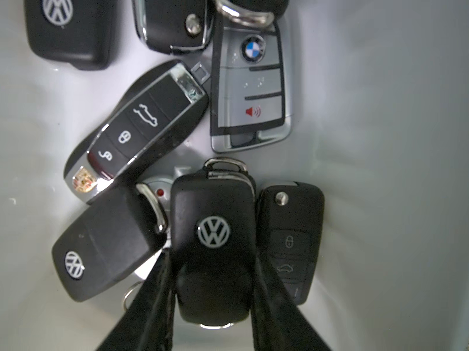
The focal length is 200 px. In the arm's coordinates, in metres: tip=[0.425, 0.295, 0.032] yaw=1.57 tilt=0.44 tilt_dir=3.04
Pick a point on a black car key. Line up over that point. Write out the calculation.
Black car key: at (212, 239)
Where the gripper would land: (208, 286)
Error right in the picture ≈ 0.001 m
Error up in the picture ≈ 0.026 m
Picture right, in the arm's axes = (cos(yaw), sin(yaw)) = (cos(1.57), sin(1.57)) = (0.001, 1.000)
Picture up, in the arm's axes = (-sin(yaw), cos(yaw)) = (-1.000, 0.001)
Move = error right · picture right + error up · picture up = 0.001 · (0.001, 1.000) + 0.026 · (-1.000, 0.001) = (-0.026, 0.001) m
New position = tip + move = (0.425, 0.295) + (-0.026, 0.001) = (0.399, 0.296) m
Length of the move = √((-0.026)² + 0.001²) = 0.026 m
Lined up to begin with (within 0.02 m)? 0.026 ≥ 0.02, so no
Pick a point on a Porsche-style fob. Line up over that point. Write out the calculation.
Porsche-style fob: at (136, 131)
Where the gripper would land: (208, 286)
Error right in the picture ≈ -0.034 m
Error up in the picture ≈ 0.069 m
Picture right, in the arm's axes = (cos(yaw), sin(yaw)) = (cos(1.57), sin(1.57)) = (0.001, 1.000)
Picture up, in the arm's axes = (-sin(yaw), cos(yaw)) = (-1.000, 0.001)
Move = error right · picture right + error up · picture up = -0.034 · (0.001, 1.000) + 0.069 · (-1.000, 0.001) = (-0.069, -0.034) m
New position = tip + move = (0.425, 0.295) + (-0.069, -0.034) = (0.356, 0.261) m
Length of the move = √((-0.069)² + (-0.034)²) = 0.077 m
Lined up to begin with (within 0.02 m)? 0.077 ≥ 0.02, so no
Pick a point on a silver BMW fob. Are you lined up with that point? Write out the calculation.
Silver BMW fob: at (251, 88)
Where the gripper would land: (208, 286)
Error right in the picture ≈ 0.020 m
Error up in the picture ≈ 0.090 m
Picture right, in the arm's axes = (cos(yaw), sin(yaw)) = (cos(1.57), sin(1.57)) = (0.001, 1.000)
Picture up, in the arm's axes = (-sin(yaw), cos(yaw)) = (-1.000, 0.001)
Move = error right · picture right + error up · picture up = 0.020 · (0.001, 1.000) + 0.090 · (-1.000, 0.001) = (-0.090, 0.020) m
New position = tip + move = (0.425, 0.295) + (-0.090, 0.020) = (0.335, 0.315) m
Length of the move = √((-0.090)² + 0.020²) = 0.092 m
Lined up (within 0.02 m)? 0.092 ≥ 0.02, so no
